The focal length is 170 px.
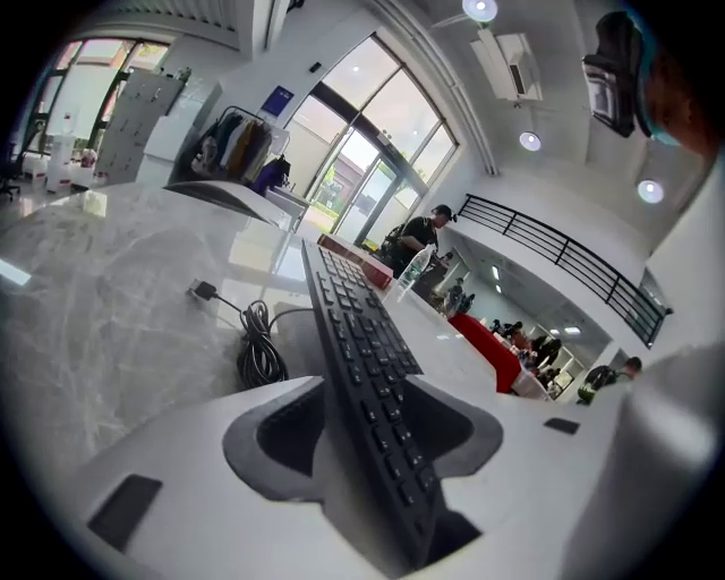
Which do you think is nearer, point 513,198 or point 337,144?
point 337,144

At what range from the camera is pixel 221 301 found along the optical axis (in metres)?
0.15

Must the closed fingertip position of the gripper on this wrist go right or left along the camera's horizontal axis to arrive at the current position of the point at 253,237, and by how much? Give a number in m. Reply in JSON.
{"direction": "left", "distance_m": 0.248}

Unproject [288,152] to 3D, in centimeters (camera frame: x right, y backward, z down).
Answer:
(-130.2, -229.4, -237.8)

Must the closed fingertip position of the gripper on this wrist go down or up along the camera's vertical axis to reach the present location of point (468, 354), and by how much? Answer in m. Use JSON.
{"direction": "down", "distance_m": 0.154}

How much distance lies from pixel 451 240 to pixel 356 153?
3.79 metres

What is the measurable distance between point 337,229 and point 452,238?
366.2cm

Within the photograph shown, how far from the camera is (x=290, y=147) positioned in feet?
7.44

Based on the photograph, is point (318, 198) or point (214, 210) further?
point (318, 198)

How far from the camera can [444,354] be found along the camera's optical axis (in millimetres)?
383

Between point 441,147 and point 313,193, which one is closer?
point 313,193

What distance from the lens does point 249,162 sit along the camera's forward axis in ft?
5.38

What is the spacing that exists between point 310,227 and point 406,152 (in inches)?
109.82

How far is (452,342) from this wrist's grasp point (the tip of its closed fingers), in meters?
0.50

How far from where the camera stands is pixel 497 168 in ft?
12.49

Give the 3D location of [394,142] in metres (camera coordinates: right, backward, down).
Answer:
(0.649, -2.996, -3.260)

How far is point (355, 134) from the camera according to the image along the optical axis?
2632mm

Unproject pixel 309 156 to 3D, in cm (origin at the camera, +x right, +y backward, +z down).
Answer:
(-98.2, -251.5, -241.3)

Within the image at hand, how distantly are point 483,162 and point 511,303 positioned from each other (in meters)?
4.82

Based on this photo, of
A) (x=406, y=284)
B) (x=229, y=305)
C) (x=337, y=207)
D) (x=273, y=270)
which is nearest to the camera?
(x=229, y=305)

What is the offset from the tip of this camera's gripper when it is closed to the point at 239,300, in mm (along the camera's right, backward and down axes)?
(-146, -54, -43)

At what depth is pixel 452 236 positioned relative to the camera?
489.6 cm

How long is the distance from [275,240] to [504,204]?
566.7 centimetres

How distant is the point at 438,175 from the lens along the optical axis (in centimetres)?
387.0

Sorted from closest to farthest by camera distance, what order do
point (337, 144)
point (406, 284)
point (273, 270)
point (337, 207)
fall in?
point (273, 270), point (406, 284), point (337, 144), point (337, 207)

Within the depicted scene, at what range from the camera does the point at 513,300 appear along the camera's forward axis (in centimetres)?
500.3

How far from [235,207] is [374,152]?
306.9 cm
